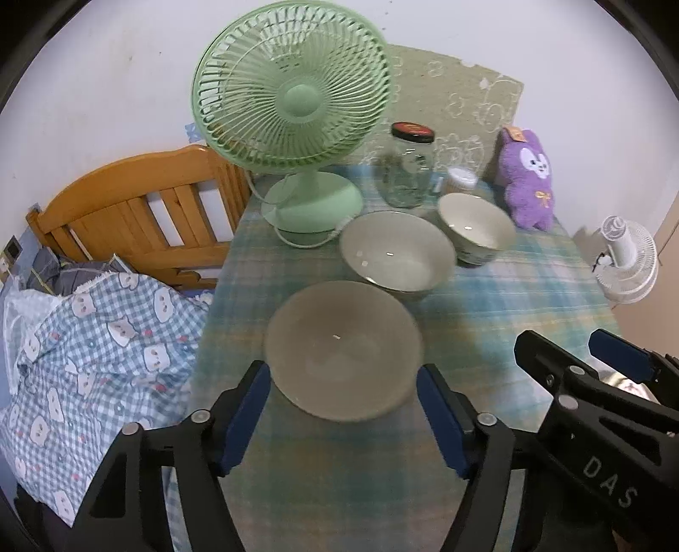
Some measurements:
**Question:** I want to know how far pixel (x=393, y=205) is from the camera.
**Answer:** 432 mm

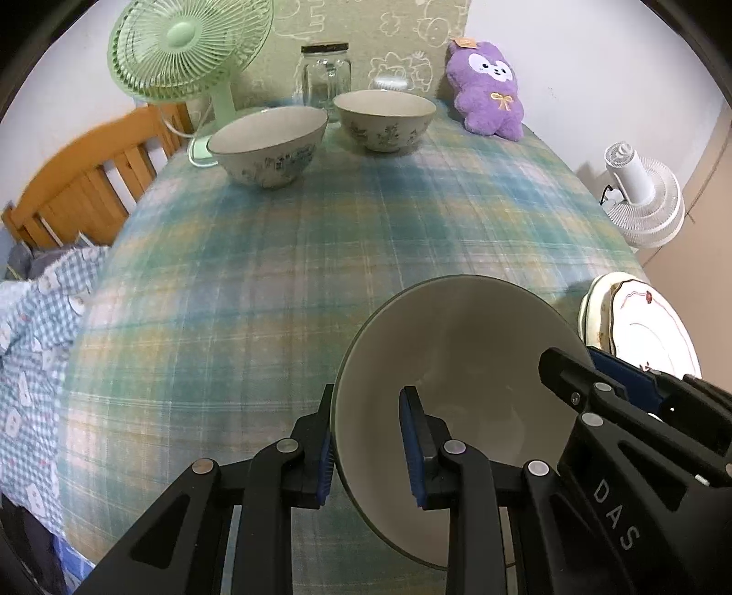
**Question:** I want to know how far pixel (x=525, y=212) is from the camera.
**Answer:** 272 mm

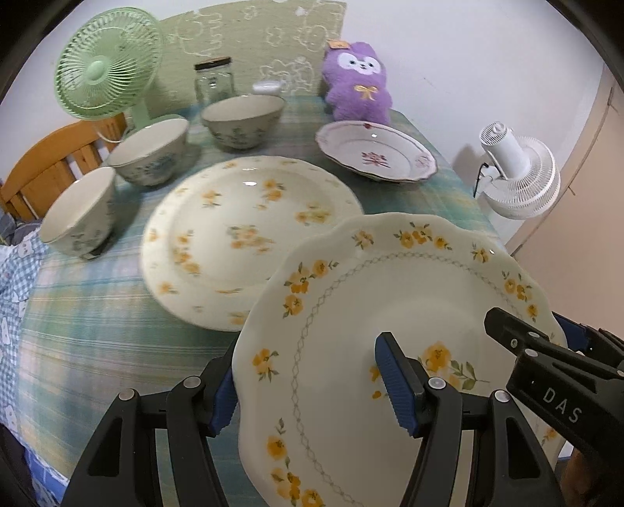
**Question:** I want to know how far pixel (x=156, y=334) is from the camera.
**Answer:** 170 mm

